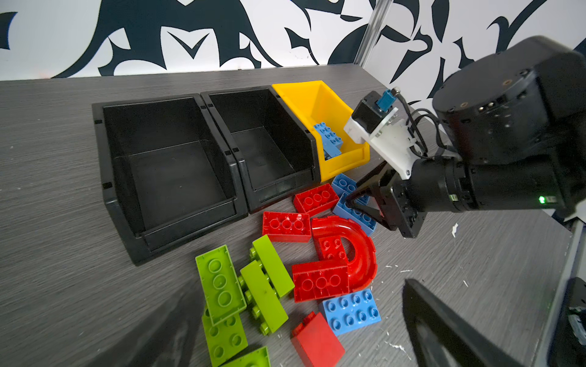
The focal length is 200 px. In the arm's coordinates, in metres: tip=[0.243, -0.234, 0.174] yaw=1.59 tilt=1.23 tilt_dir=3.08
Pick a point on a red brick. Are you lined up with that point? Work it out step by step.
Red brick: at (320, 283)
Spot straight below the gripper: (261, 344)
Error right in the picture ~ 0.059 m
Error up in the picture ~ 0.051 m
Picture right, in the arm's axes = (cos(yaw), sin(yaw)) = (cos(1.59), sin(1.59)) = (-0.019, 1.000)
Picture up, in the arm's axes = (-sin(yaw), cos(yaw)) = (-1.000, -0.019)
Move = error right * picture right + error up * picture up = 0.059 * (-0.019, 1.000) + 0.051 * (-1.000, -0.019) = (-0.052, 0.058) m
New position = tip + move = (0.243, -0.234) + (-0.052, 0.058) = (0.191, -0.176) m
Length of the move = sqrt((-0.052)**2 + 0.058**2) = 0.078 m
Lined up (within 0.02 m)? 0.078 >= 0.02, so no
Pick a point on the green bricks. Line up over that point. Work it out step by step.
Green bricks: at (220, 283)
Spot straight below the gripper: (261, 344)
Error right in the picture ~ -0.050 m
Error up in the picture ~ 0.042 m
Picture right, in the arm's axes = (cos(yaw), sin(yaw)) = (cos(1.59), sin(1.59)) = (-0.019, 1.000)
Picture up, in the arm's axes = (-sin(yaw), cos(yaw)) = (-1.000, -0.019)
Move = error right * picture right + error up * picture up = -0.050 * (-0.019, 1.000) + 0.042 * (-1.000, -0.019) = (-0.041, -0.051) m
New position = tip + move = (0.243, -0.234) + (-0.041, -0.051) = (0.202, -0.285) m
Length of the move = sqrt((-0.041)**2 + (-0.051)**2) = 0.065 m
Lined up before moving (within 0.02 m)? 0.065 >= 0.02, so no
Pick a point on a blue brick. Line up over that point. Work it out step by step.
Blue brick: at (352, 309)
Spot straight below the gripper: (261, 344)
Error right in the picture ~ 0.098 m
Error up in the picture ~ 0.029 m
Picture right, in the arm's axes = (cos(yaw), sin(yaw)) = (cos(1.59), sin(1.59)) = (-0.019, 1.000)
Picture up, in the arm's axes = (-sin(yaw), cos(yaw)) = (-1.000, -0.019)
Move = error right * picture right + error up * picture up = 0.098 * (-0.019, 1.000) + 0.029 * (-1.000, -0.019) = (-0.031, 0.097) m
New position = tip + move = (0.243, -0.234) + (-0.031, 0.097) = (0.212, -0.137) m
Length of the move = sqrt((-0.031)**2 + 0.097**2) = 0.102 m
Lined up before moving (within 0.02 m)? 0.102 >= 0.02, so no
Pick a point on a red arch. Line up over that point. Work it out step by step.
Red arch: at (358, 248)
Spot straight below the gripper: (261, 344)
Error right in the picture ~ 0.120 m
Error up in the picture ~ 0.100 m
Picture right, in the arm's axes = (cos(yaw), sin(yaw)) = (cos(1.59), sin(1.59)) = (-0.019, 1.000)
Picture up, in the arm's axes = (-sin(yaw), cos(yaw)) = (-1.000, -0.019)
Move = error right * picture right + error up * picture up = 0.120 * (-0.019, 1.000) + 0.100 * (-1.000, -0.019) = (-0.102, 0.118) m
New position = tip + move = (0.243, -0.234) + (-0.102, 0.118) = (0.141, -0.116) m
Length of the move = sqrt((-0.102)**2 + 0.118**2) = 0.156 m
Lined up before moving (within 0.02 m)? 0.156 >= 0.02, so no
